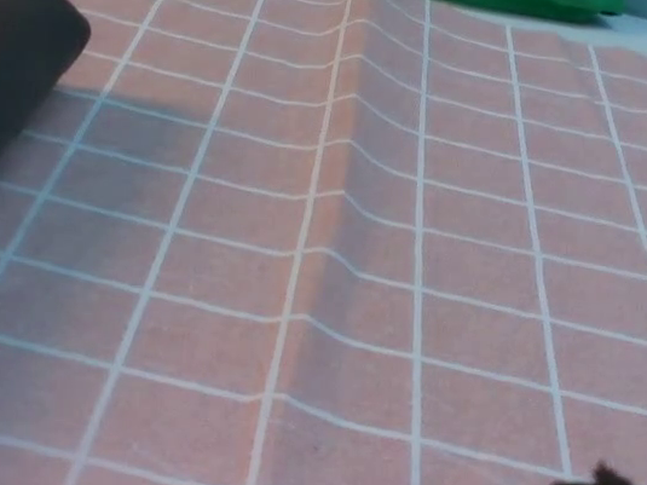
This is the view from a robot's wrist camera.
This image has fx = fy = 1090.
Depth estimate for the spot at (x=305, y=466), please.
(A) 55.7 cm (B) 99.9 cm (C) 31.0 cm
C
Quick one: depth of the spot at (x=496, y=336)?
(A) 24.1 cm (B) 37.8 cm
B
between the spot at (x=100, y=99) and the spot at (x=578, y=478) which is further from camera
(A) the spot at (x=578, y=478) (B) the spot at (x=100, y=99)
B
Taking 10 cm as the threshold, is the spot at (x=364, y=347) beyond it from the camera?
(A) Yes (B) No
A
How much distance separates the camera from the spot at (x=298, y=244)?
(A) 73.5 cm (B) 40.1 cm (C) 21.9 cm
B
